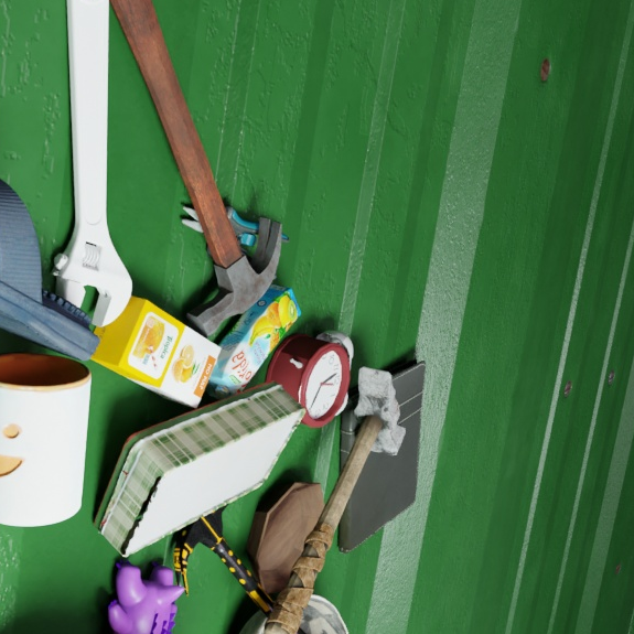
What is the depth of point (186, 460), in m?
0.885
